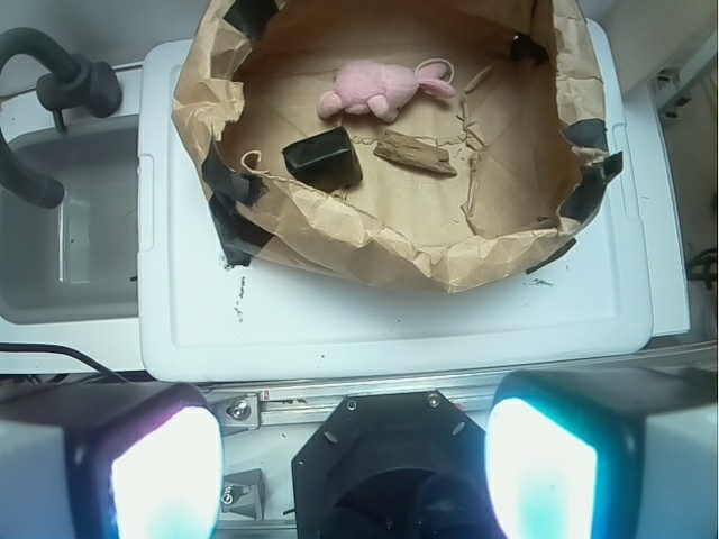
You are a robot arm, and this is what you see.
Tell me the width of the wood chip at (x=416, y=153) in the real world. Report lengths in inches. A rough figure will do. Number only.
1
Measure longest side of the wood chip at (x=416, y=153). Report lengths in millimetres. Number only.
63
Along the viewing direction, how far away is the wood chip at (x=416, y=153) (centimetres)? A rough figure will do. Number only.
30
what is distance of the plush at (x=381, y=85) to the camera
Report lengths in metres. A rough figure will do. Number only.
0.27
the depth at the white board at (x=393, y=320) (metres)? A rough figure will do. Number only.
0.29
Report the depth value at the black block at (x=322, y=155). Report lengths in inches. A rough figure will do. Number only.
10
